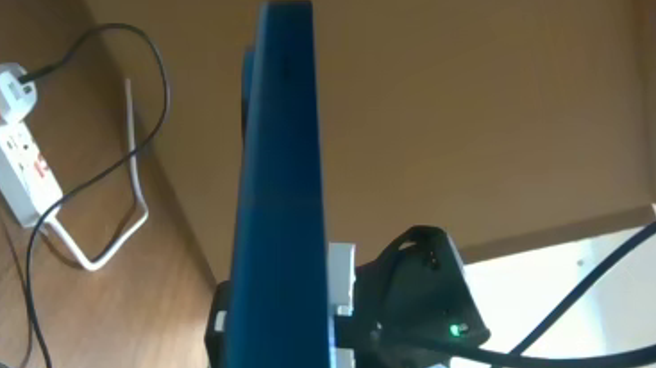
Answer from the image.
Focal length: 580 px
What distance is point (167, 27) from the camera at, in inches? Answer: 34 inches.
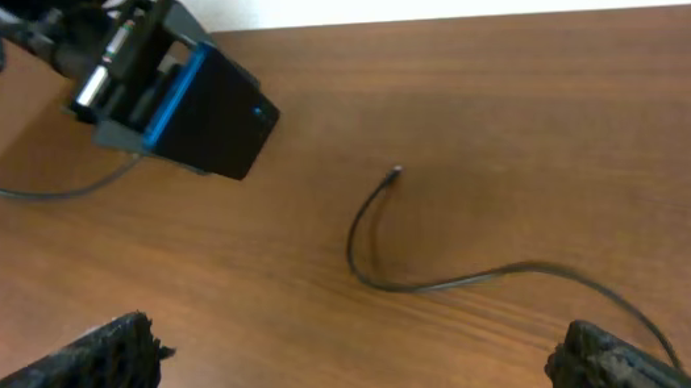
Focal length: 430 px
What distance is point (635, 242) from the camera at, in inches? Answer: 13 inches.
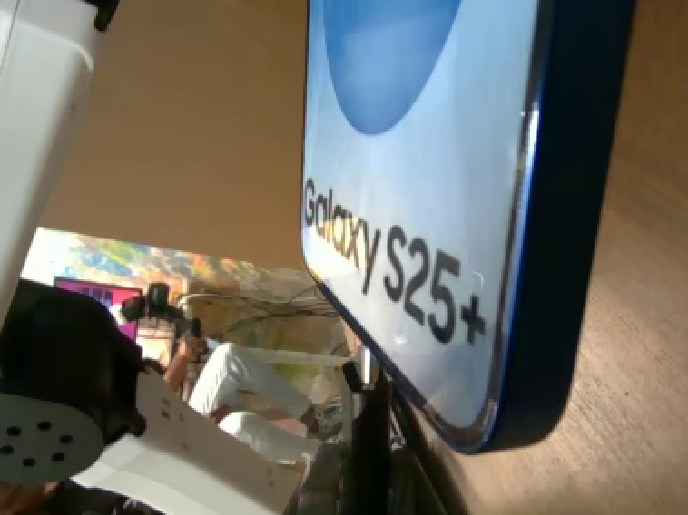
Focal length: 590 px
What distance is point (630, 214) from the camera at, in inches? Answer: 16 inches.
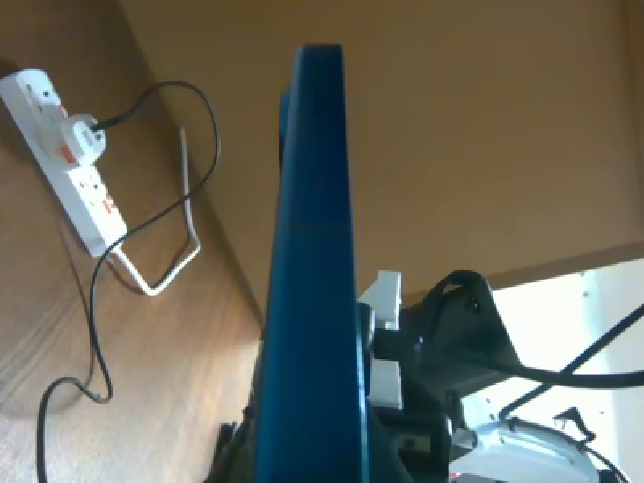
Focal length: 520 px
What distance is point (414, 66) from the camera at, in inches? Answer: 33 inches.
